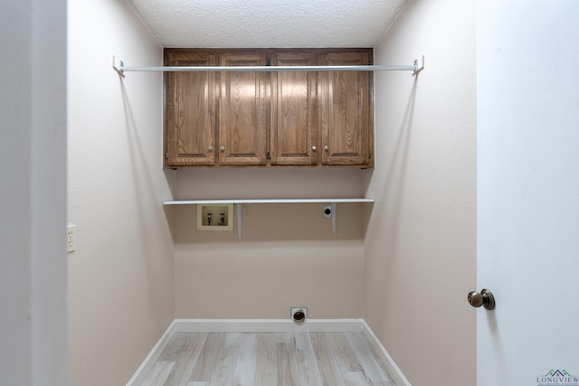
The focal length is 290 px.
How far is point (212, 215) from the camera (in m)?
2.576
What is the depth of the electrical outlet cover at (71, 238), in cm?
122.0
